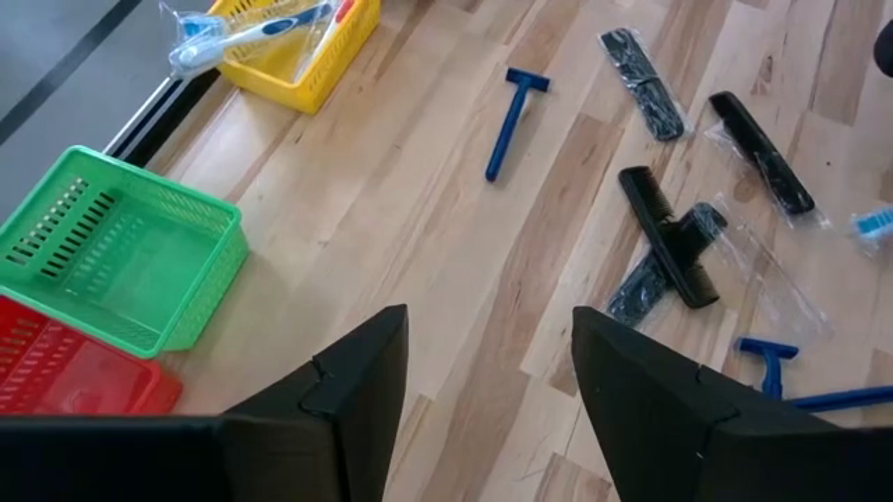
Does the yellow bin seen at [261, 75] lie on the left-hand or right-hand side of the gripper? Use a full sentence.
The lateral correction needed for the yellow bin seen at [261, 75] is to the left.

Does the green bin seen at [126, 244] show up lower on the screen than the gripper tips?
No.

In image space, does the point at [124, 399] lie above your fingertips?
No.

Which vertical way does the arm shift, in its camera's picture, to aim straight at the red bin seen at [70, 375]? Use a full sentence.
In this camera frame, the fingers aim at the red bin seen at [70, 375] once they move down.

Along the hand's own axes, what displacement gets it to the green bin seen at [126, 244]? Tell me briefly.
It's 27.4 cm left, 6.1 cm down and 24.8 cm forward.

